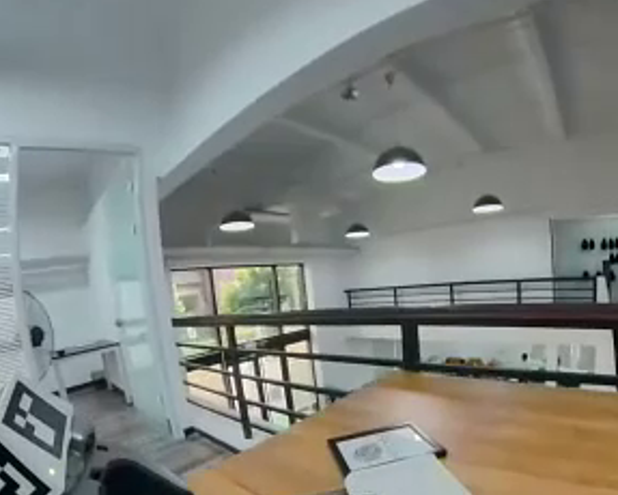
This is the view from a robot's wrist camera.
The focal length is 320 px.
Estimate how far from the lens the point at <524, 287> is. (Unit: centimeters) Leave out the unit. 553.7
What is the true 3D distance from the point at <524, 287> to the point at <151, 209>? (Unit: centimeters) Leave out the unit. 622.2
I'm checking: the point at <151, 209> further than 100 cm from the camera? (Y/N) Y
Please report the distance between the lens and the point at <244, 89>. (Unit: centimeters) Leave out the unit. 183.5
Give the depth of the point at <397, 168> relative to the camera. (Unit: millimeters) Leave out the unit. 2953
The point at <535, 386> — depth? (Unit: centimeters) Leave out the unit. 71.5
